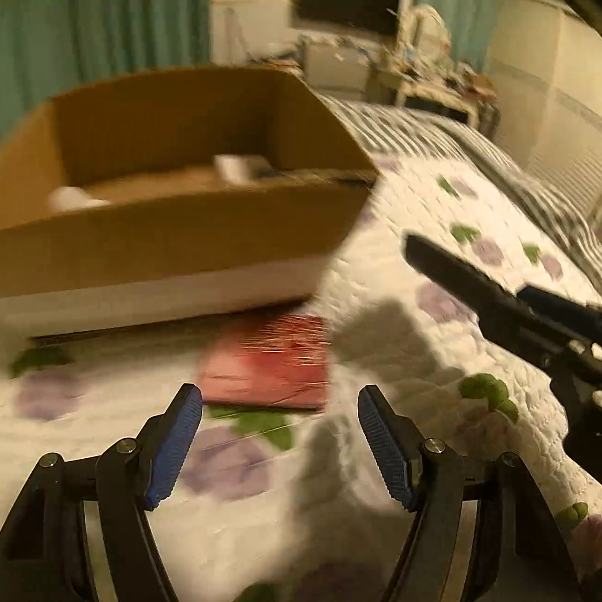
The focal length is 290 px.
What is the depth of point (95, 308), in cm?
11.0
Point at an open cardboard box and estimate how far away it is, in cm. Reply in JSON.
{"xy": [159, 230], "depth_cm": 8.6}
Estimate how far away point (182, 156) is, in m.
0.233
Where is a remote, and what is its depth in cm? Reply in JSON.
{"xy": [466, 286], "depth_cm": 10.8}
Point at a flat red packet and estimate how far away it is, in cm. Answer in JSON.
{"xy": [270, 360], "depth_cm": 15.0}
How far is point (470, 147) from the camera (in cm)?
34.2
